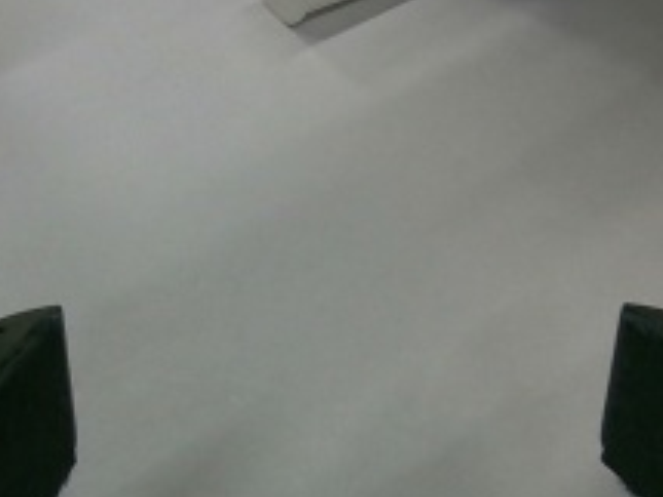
What is the true 3D distance from the spot at pixel <362, 44> to the spot at pixel <593, 476>?
A) 133mm B) 83mm C) 212mm
A

What is the true 3D distance from the spot at pixel <266, 211> to the spot at pixel <306, 319>?
A) 18mm B) 31mm C) 54mm D) 93mm
B

What is the true 3D distance from the spot at pixel <309, 368> to the spot at pixel <245, 229>?
A) 80mm B) 19mm C) 165mm D) 39mm
D

Which one is deeper in the image, the spot at pixel <362, 44> or the spot at pixel <26, 421>?
A) the spot at pixel <26, 421> B) the spot at pixel <362, 44>
B

which one closer to camera, the spot at pixel <245, 229> or the spot at pixel <593, 476>?
A) the spot at pixel <245, 229> B) the spot at pixel <593, 476>
B

Is the spot at pixel <309, 368> in excess of 64mm from the lens?
A) Yes B) No
A

